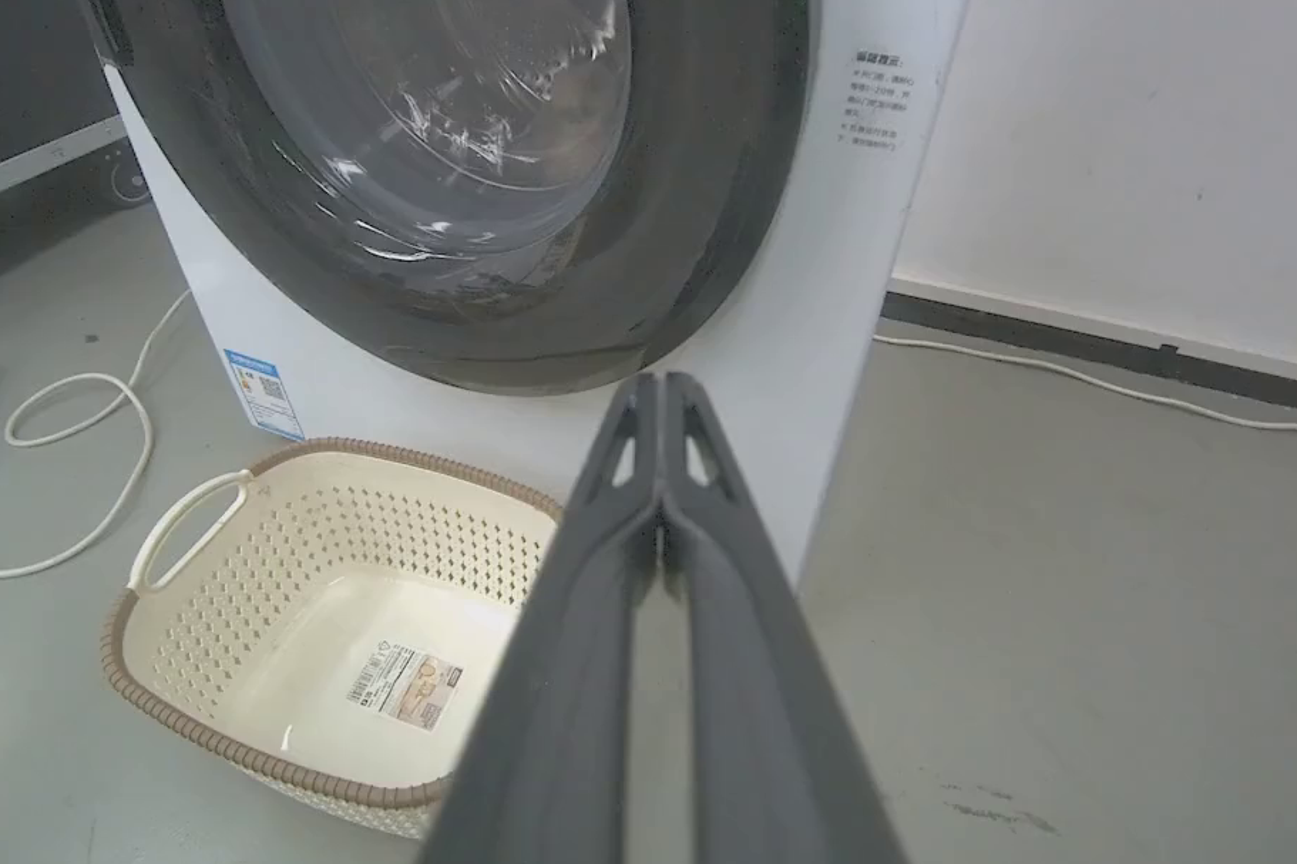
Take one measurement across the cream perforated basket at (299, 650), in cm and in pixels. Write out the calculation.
True span ≈ 25.4 cm
Opposite edges: (248, 771), (387, 447)
Span in pixels = √((387 − 248)² + (771 − 447)²) = 353 px
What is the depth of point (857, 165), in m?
0.37
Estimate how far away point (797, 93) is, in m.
0.31
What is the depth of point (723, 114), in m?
0.33
